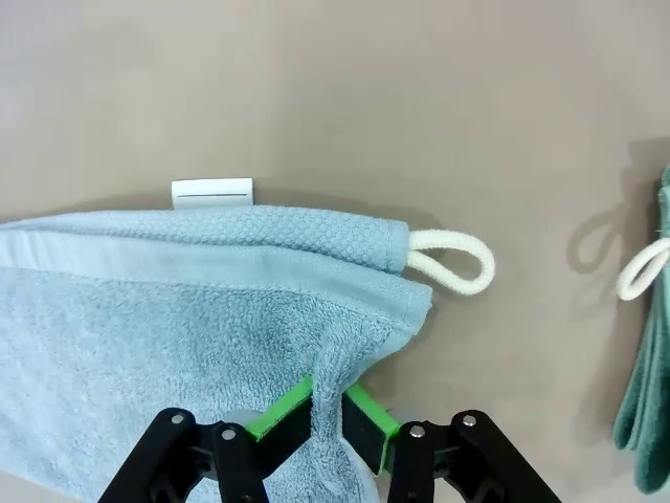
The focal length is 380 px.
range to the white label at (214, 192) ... 13 centimetres
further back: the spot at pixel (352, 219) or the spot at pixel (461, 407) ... the spot at pixel (461, 407)
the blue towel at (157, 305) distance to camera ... 13 centimetres
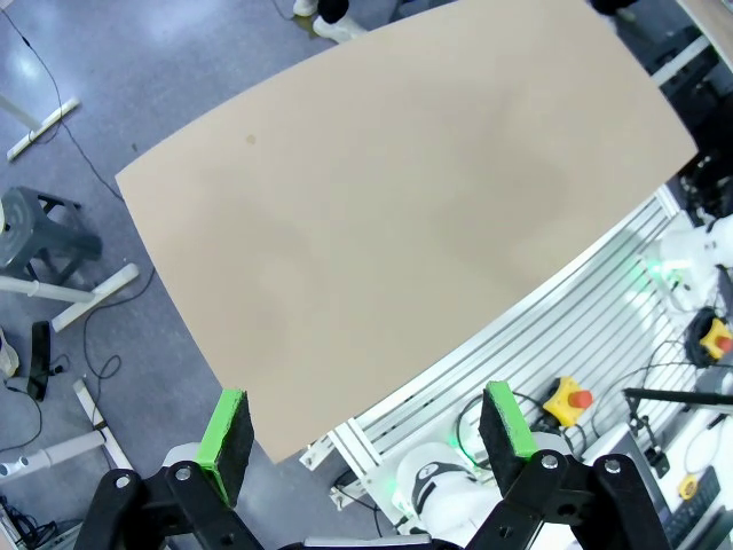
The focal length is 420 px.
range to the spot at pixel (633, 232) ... 88 centimetres
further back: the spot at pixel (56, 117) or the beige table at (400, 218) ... the spot at pixel (56, 117)
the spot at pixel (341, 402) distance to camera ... 64 centimetres
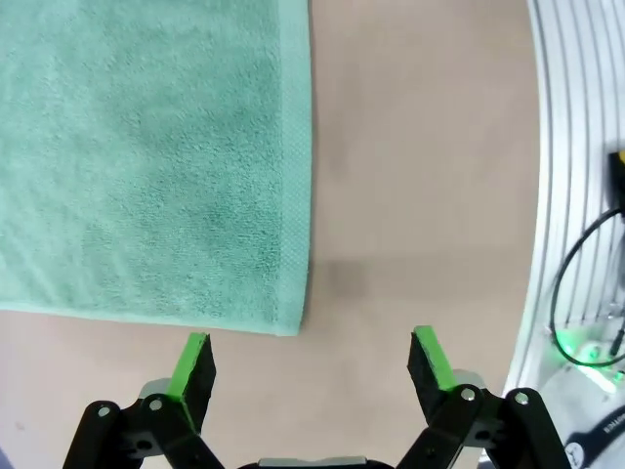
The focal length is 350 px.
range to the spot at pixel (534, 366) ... 38 centimetres
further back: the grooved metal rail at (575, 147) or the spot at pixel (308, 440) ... the grooved metal rail at (575, 147)
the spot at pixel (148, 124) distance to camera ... 19 centimetres
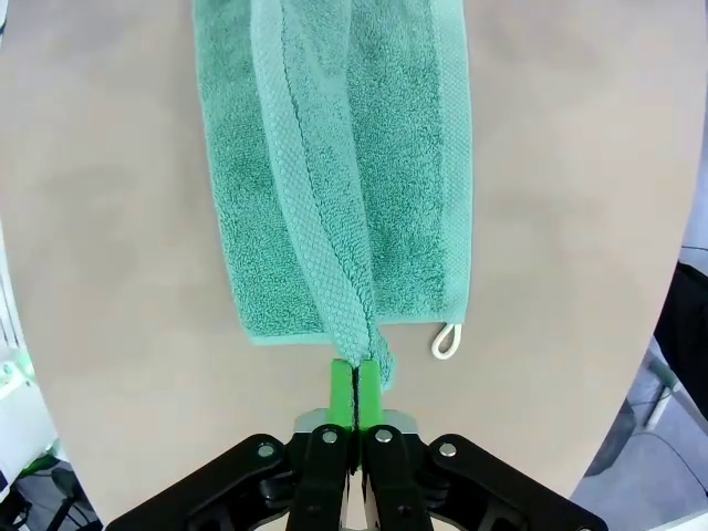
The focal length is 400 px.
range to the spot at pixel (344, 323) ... 14 centimetres
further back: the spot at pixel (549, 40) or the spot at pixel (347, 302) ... the spot at pixel (549, 40)
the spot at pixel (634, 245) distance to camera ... 26 centimetres
